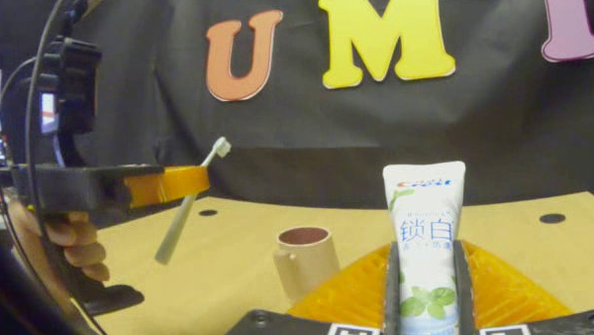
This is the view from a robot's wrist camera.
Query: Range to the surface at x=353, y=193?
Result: ~0.860m.
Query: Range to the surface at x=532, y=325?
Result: ~0.057m.
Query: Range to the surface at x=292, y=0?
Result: ~0.882m.
